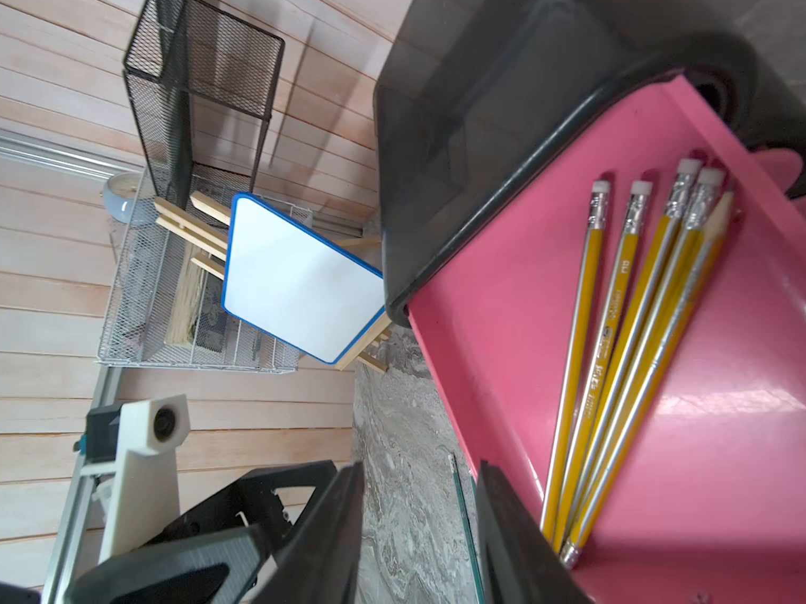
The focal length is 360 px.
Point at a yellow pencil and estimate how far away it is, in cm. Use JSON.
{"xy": [674, 210], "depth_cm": 12.9}
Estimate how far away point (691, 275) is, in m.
0.128
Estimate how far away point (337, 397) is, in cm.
79.7
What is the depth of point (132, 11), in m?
0.436
